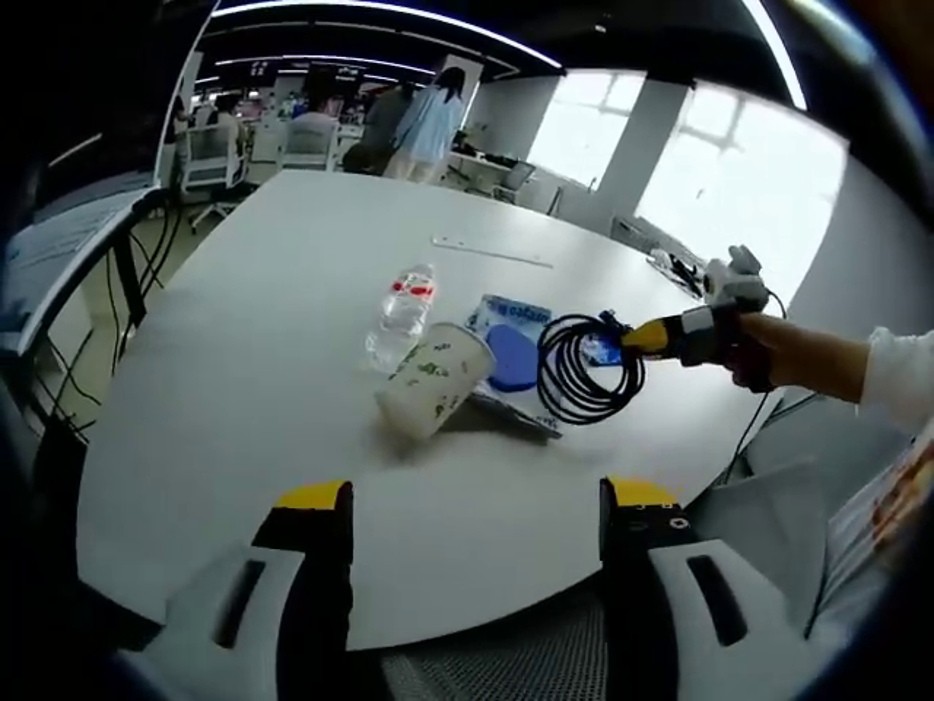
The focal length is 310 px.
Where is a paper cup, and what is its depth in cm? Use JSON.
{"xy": [440, 373], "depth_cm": 22.5}
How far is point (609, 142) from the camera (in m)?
2.907
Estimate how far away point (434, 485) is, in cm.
21.9
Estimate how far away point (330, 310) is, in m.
0.334
